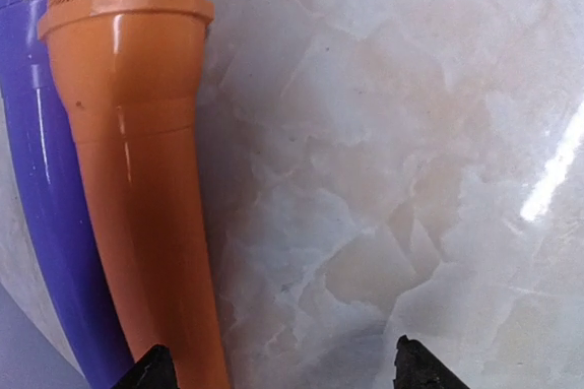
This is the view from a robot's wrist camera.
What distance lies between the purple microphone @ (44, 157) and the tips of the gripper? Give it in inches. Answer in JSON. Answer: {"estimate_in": 3.9}
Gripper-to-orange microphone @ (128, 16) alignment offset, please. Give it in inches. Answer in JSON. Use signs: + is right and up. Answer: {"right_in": -1.4, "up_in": 3.5}
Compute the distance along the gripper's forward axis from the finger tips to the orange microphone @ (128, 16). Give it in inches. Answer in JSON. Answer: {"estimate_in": 0.6}
